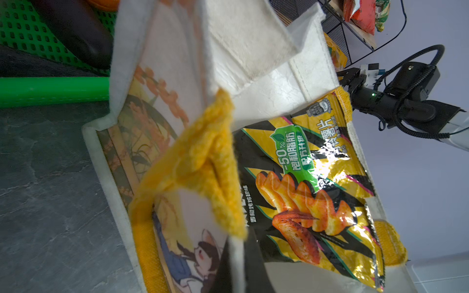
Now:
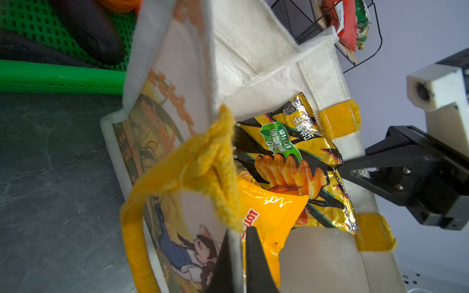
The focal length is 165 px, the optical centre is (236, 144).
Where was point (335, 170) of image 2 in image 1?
moved
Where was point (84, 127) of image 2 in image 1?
[70, 136]
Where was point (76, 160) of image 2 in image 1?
[62, 172]
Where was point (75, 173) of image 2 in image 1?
[62, 187]
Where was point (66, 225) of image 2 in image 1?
[53, 242]
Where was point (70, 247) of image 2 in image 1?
[58, 265]
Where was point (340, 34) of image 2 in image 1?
[356, 15]
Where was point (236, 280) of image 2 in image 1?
on the gripper
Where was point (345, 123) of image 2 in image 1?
moved
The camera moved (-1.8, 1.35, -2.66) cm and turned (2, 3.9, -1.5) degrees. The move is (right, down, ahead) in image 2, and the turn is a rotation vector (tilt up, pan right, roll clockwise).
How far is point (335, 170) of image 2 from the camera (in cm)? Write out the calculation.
Same point in image 1: it moved, so can't triangulate
Estimated depth: about 19.7 cm
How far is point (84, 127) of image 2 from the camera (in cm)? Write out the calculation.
Same point in image 1: (70, 136)
Lens distortion: small
With the camera's turn undone = (70, 136) rotated by (-2, -3.9, 1.5) degrees = (46, 137)
Parallax in x = 46 - 84 = -38 px
Pixels from centre = 46 - 236 = -190 px
Depth = (focal length * move right - pixels from centre * move ahead) / parallax = (165 * (-1.8) - (-190) * (-2.66)) / (-38) = (-297 - 505.4) / (-38) = -802.4 / (-38) = 21.1 cm
